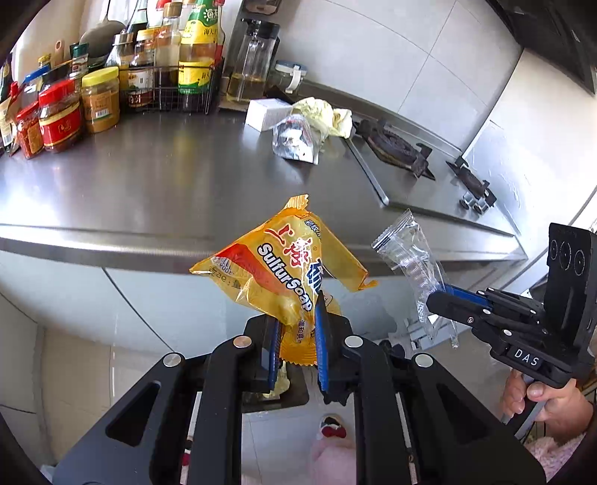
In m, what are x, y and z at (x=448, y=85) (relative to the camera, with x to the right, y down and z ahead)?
(0.575, -0.589, 0.586)

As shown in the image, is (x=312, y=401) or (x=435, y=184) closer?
(x=435, y=184)

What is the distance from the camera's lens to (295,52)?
49.5cm

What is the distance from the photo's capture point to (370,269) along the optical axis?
0.860 ft

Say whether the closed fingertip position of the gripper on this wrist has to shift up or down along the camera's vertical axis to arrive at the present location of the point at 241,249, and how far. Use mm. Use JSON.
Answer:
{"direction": "up", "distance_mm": 30}

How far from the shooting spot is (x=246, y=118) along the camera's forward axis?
0.37m

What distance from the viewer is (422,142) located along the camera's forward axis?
74.2 cm

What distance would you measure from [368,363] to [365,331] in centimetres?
84.1

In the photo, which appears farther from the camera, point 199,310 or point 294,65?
point 294,65

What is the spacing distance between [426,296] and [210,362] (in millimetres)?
157

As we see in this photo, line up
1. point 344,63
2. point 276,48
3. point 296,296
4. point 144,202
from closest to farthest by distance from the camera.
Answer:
point 296,296
point 144,202
point 276,48
point 344,63

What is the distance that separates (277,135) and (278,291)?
276mm

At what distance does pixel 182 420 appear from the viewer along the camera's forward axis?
49mm

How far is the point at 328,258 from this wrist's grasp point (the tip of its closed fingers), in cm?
3.2

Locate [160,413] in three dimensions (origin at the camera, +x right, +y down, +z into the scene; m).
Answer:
(-0.039, 0.049, 0.041)

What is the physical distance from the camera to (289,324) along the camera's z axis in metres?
0.10

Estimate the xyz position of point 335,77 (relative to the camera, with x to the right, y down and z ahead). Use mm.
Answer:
(115, -504, 576)

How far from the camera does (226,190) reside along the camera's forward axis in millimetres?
249

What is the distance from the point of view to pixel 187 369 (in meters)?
0.07

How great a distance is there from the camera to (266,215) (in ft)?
0.80

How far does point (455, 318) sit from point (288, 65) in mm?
597

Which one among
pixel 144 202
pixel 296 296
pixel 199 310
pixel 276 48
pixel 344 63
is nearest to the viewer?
pixel 296 296

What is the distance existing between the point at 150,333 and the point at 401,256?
0.59m

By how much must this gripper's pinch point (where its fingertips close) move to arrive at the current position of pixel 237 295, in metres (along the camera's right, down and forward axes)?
(-0.028, -0.009, -0.029)

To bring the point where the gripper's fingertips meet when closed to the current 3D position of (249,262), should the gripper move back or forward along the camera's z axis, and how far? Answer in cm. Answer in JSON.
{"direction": "back", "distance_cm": 2.9}

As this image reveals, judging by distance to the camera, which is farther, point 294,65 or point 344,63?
point 344,63

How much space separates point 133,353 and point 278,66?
112.0 cm
